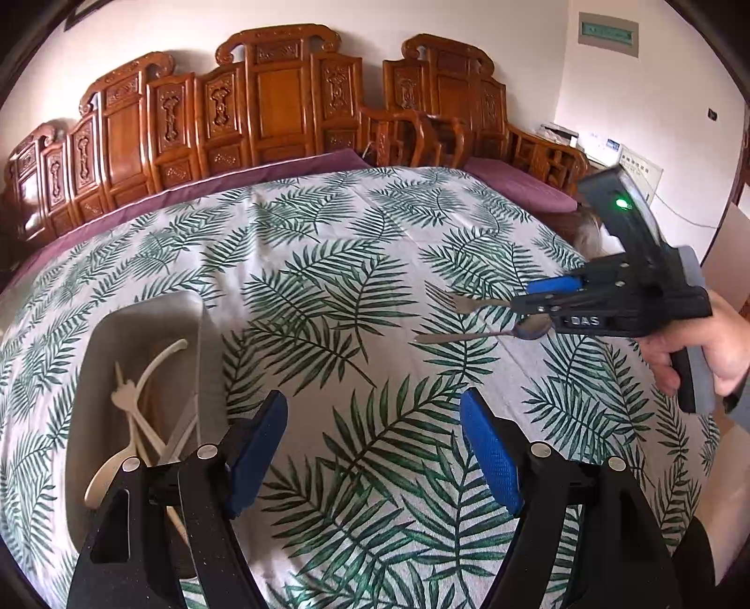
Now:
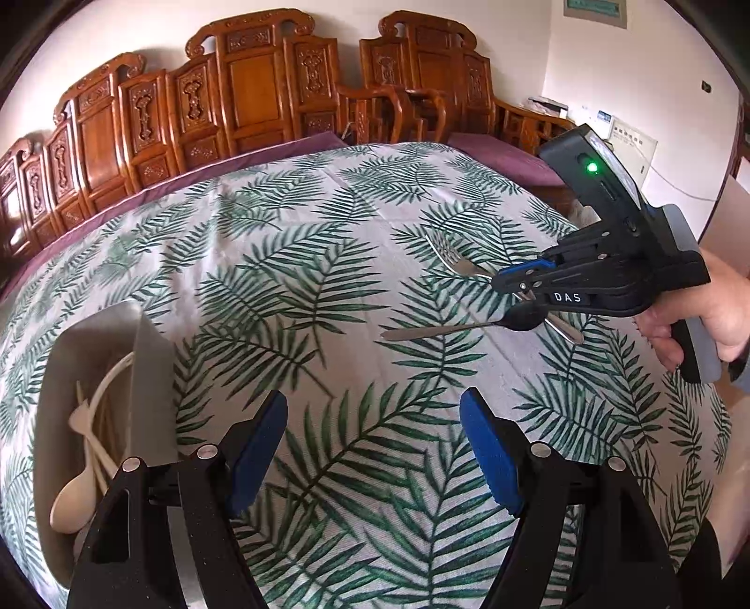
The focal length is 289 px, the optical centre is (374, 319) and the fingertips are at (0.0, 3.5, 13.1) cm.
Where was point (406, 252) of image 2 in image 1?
[432, 270]
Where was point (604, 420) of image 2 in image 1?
[598, 418]
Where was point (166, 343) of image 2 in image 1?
[217, 334]
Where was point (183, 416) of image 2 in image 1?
[235, 399]
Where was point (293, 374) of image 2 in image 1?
[339, 366]
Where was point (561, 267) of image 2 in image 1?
[579, 293]
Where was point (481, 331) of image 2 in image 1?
[495, 339]
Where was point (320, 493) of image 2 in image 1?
[365, 466]
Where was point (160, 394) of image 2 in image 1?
[212, 378]
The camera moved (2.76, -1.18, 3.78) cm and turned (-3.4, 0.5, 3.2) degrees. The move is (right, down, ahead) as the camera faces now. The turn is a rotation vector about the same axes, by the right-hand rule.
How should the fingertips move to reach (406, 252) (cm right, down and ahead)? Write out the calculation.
Match in image 1: (432, 270)
Lens distortion: small
Corrected for the turn = (432, 270) rotated by (3.4, -0.5, -3.2) degrees = (427, 249)
Parallax in x = 427 - 406 = 21 px
Pixels from centre = 427 - 374 = 53 px
Depth = (focal length * move right - pixels from centre * move ahead) / parallax = (289 * 2.76 - 53 * 3.78) / 21 = (797.64 - 200.34) / 21 = 597.3 / 21 = 28.4 cm
Right of the camera = (x - centre x) * depth / focal length = (406 - 374) * 28.4 / 289 = 3.1 cm
Down from the camera = (y - centre y) * depth / focal length = (252 - 319) * 28.4 / 289 = -6.6 cm
Offset = (right, down, depth) - fingertips = (3.1, -6.6, 28.4) - (0.0, 3.5, 13.1) = (3.1, -10.1, 15.3) cm
Between the fingers? no
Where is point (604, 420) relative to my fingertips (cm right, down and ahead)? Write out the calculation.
Match in image 1: (598, 418)
Lens distortion: too large to triangulate
Depth by eye ~ 15.9 cm
Right of the camera ~ 17.7 cm
Down from the camera ~ 7.8 cm
Offset = (right, down, depth) - fingertips = (17.7, 7.8, 15.9) - (0.0, 3.5, 13.1) = (17.7, 4.3, 2.8) cm
Between the fingers? no
